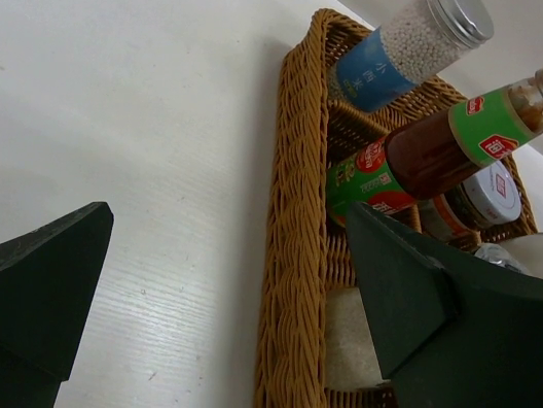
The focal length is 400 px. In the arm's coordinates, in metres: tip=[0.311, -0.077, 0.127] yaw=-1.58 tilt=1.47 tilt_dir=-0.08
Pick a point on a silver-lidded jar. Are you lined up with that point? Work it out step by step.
Silver-lidded jar: at (446, 22)
Going straight down, the gripper lands at: (124, 286)
Offset right in the picture: about 0.153 m
Offset up in the picture: about 0.170 m
Picture right, in the arm's axes = (cos(yaw), sin(yaw)) = (cos(-1.58), sin(-1.58)) = (-0.009, -1.000)
Picture up, in the arm's axes = (-sin(yaw), cos(yaw)) = (1.000, -0.009)
Move = offset right * picture right + offset up * picture up = 0.153 * (-0.009, -1.000) + 0.170 * (1.000, -0.009) = (0.169, -0.155) m
Goal = tip + move = (0.311, -0.077) + (0.169, -0.155) = (0.480, -0.232) m
Length of the move = sqrt(0.169^2 + (-0.155)^2) = 0.229 m
Lined up (within 0.02 m)? 0.229 >= 0.02, so no
